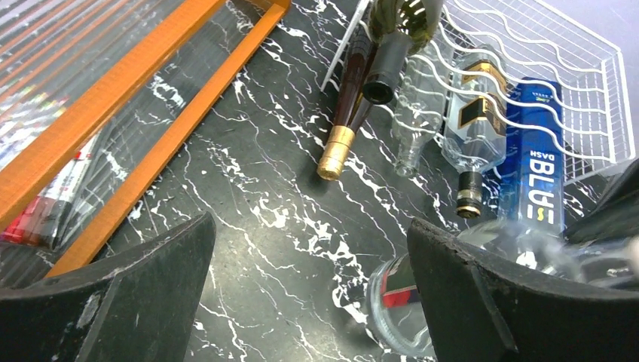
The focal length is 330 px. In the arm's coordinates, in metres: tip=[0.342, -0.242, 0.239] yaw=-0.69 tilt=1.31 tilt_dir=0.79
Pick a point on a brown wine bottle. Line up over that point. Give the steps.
Brown wine bottle: pixel (353, 105)
Where the gripper would land: (245, 282)
Offset right in the picture ≈ 0.110 m
Offset up in the picture ≈ 0.211 m
Picture right, in the arm's axes = (cos(yaw), sin(yaw)) = (cos(-0.69), sin(-0.69)) = (0.771, -0.637)
Picture up, in the arm's axes = (-sin(yaw), cos(yaw)) = (0.637, 0.771)
Move = offset right × picture right + offset up × picture up = 0.110 × (0.771, -0.637) + 0.211 × (0.637, 0.771) = (0.219, 0.093) m
New position = tip + move = (0.342, -0.242) + (0.219, 0.093) = (0.561, -0.149) m
Distance to move = √(0.219² + 0.093²) = 0.238 m
Lined up before the move (within 0.02 m)? 0.238 ≥ 0.02, so no
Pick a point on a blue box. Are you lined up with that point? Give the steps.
Blue box: pixel (531, 169)
Where the gripper would land: (245, 282)
Offset right in the picture ≈ 0.361 m
Offset up in the picture ≈ 0.152 m
Picture right, in the arm's axes = (cos(yaw), sin(yaw)) = (cos(-0.69), sin(-0.69)) = (0.771, -0.637)
Picture up, in the arm's axes = (-sin(yaw), cos(yaw)) = (0.637, 0.771)
Move = offset right × picture right + offset up × picture up = 0.361 × (0.771, -0.637) + 0.152 × (0.637, 0.771) = (0.375, -0.113) m
New position = tip + move = (0.342, -0.242) + (0.375, -0.113) = (0.717, -0.355) m
Distance to move = √(0.375² + (-0.113)²) = 0.392 m
Lined up (within 0.02 m)? 0.392 ≥ 0.02, so no
